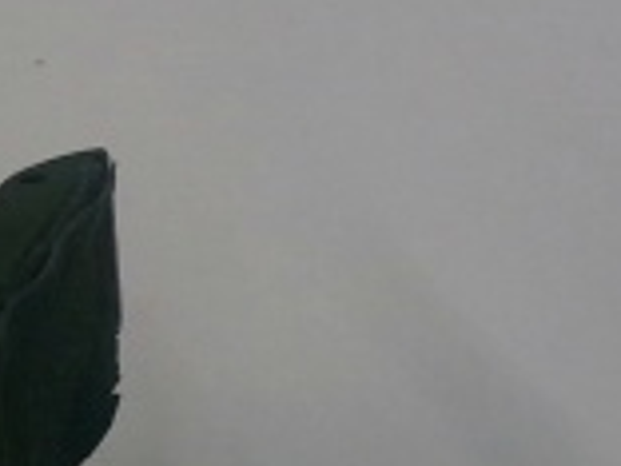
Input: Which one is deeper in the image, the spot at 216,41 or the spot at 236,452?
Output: the spot at 216,41
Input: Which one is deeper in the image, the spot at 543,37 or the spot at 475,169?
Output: the spot at 543,37
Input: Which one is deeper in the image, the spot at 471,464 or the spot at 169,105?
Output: the spot at 169,105
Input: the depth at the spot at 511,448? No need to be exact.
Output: ~17 cm
